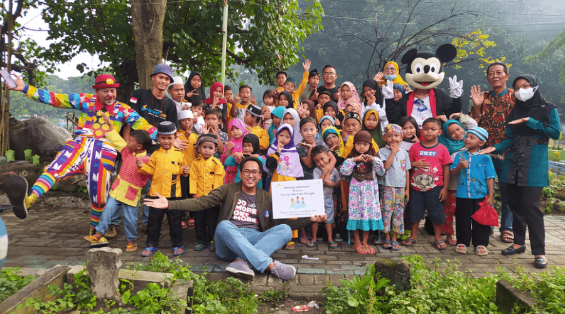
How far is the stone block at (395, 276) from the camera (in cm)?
298.4
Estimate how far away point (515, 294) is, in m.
2.773
